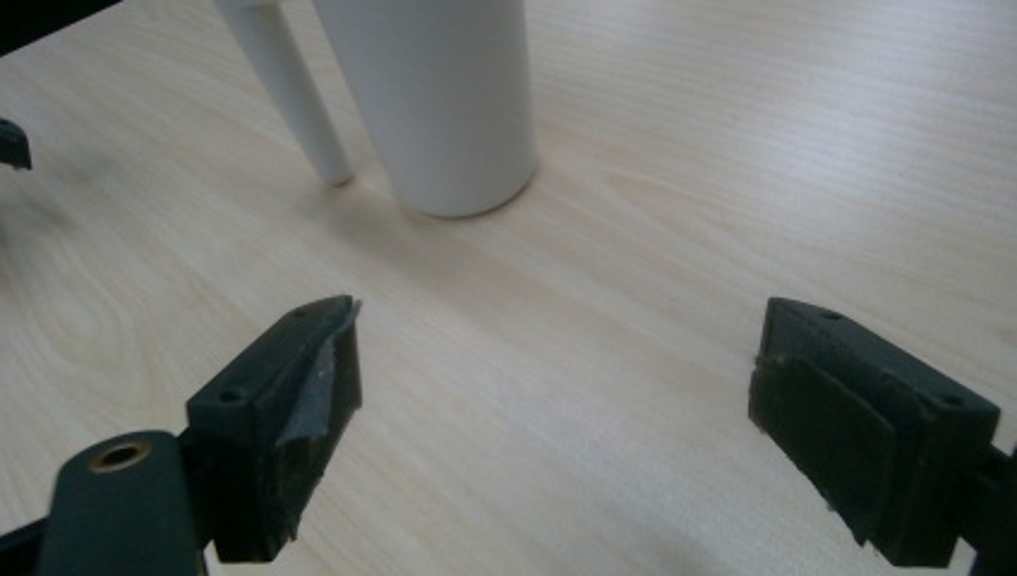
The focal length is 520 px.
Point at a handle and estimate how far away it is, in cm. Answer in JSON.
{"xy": [289, 92], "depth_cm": 21.8}
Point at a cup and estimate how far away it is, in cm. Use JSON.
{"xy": [437, 97], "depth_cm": 18.8}
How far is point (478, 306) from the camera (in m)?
0.202
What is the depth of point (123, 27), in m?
0.438
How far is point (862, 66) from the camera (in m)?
0.268
